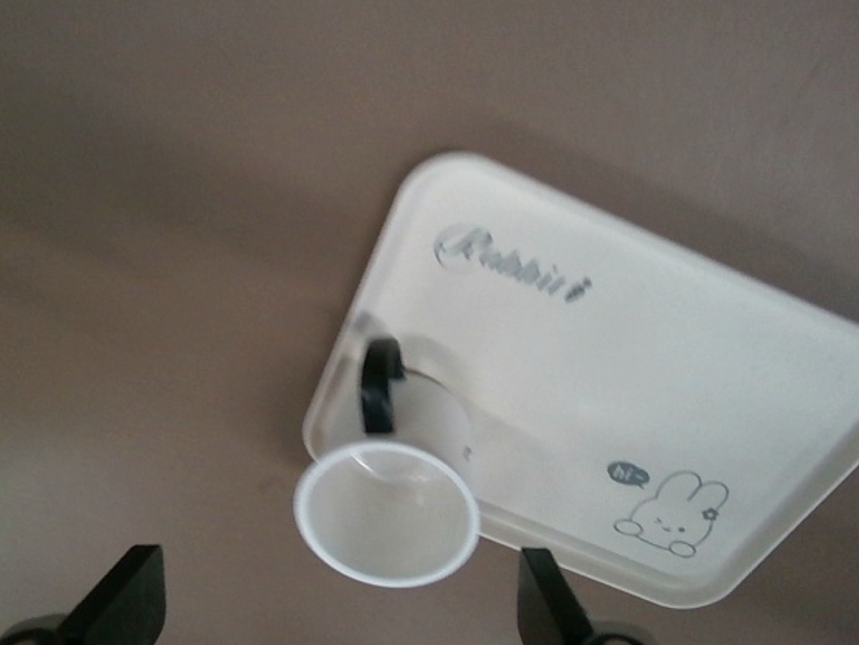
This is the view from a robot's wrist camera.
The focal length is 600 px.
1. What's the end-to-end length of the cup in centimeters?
I make the cup about 11.9 cm.
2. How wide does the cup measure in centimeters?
Close to 7.6 cm.
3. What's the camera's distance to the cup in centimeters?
Depth: 37.6 cm.
